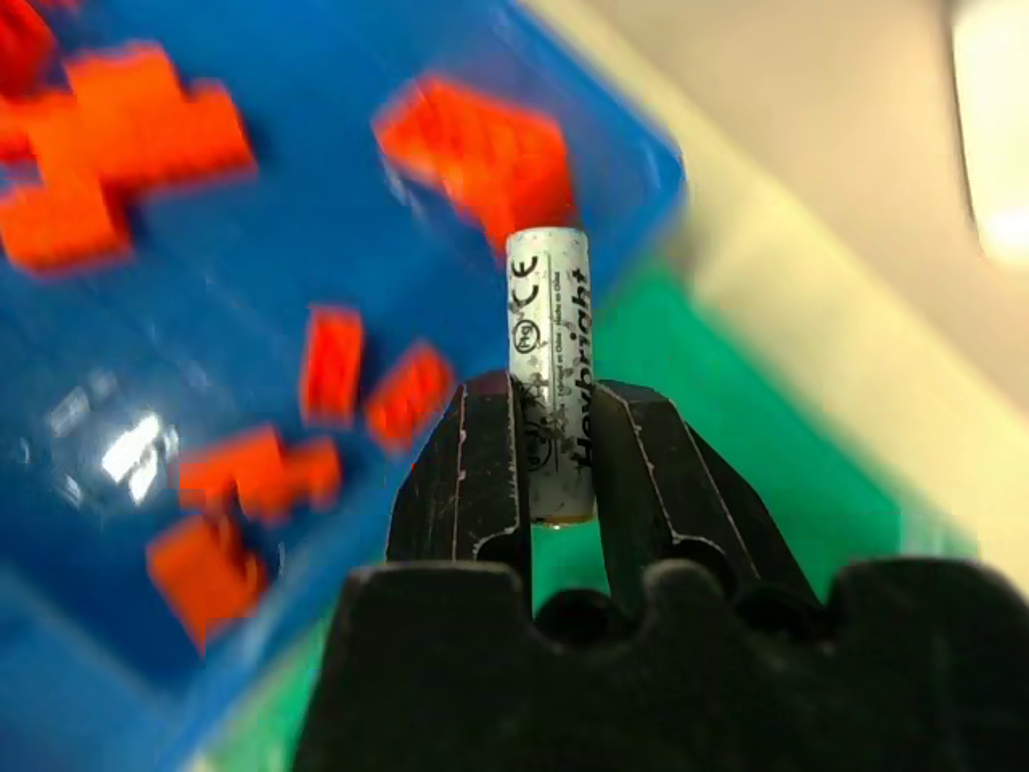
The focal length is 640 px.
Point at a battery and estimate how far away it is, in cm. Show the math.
Position in the image: (550, 362)
Endpoints: (547, 227), (555, 523)
Span in pixels = sqrt((555 - 547)**2 + (523 - 227)**2) = 296 px
Real span ~ 4.9 cm
Depth = focal length * real span / span in pixels = 640 * 4.9 / 296 = 10.6 cm
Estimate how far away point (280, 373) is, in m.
0.198
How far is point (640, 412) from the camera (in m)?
0.083
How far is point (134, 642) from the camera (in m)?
0.176
